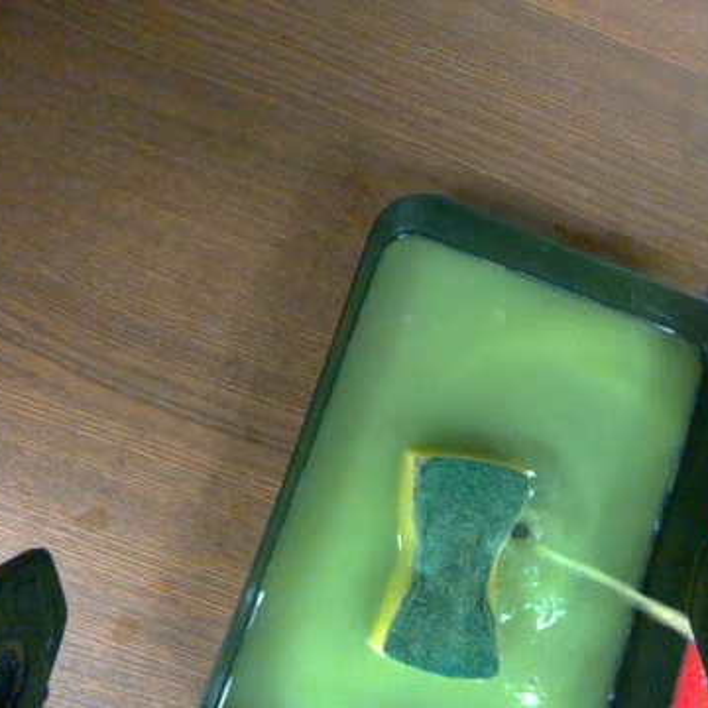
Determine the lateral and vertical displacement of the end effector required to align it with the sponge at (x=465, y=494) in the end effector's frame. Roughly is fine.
Right by 4 cm, down by 11 cm
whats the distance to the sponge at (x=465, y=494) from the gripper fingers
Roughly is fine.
Around 19 cm
